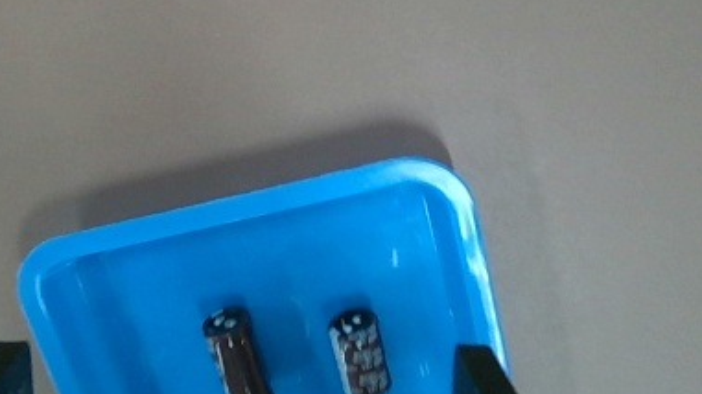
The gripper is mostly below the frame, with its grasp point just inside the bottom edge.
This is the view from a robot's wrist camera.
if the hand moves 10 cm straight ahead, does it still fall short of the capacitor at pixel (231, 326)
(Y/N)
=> Y.
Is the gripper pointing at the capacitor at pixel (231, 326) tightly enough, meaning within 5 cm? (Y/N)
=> N.
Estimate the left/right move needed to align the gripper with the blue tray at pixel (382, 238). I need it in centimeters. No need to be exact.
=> 7 cm to the right.
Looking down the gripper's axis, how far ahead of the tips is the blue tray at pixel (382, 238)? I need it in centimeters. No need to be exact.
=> Roughly 26 cm.
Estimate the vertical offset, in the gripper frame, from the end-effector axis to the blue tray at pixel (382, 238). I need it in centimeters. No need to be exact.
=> 3 cm down.
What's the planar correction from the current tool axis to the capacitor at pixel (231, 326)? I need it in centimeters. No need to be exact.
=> 2 cm to the left / 9 cm down.
